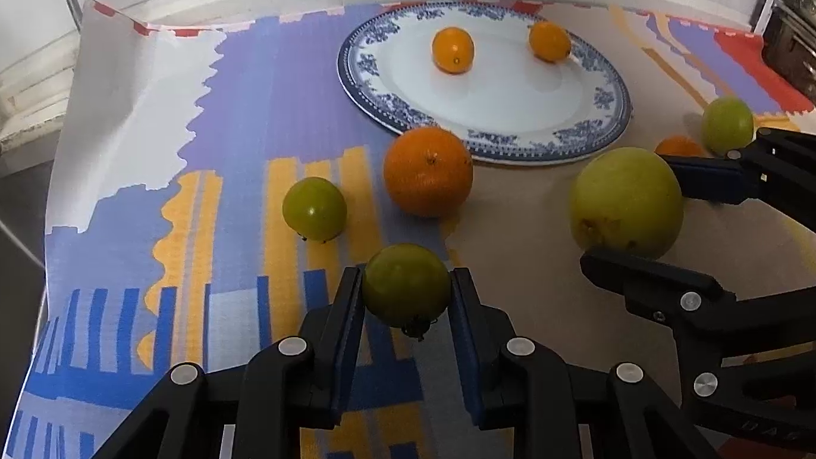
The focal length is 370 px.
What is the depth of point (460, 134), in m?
0.199
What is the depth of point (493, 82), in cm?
25.1
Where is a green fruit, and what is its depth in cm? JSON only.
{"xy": [625, 201], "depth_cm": 11.3}
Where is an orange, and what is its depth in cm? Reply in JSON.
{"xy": [427, 166], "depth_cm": 15.5}
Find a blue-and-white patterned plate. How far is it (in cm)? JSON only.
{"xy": [517, 109], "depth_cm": 22.9}
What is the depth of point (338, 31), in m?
0.296
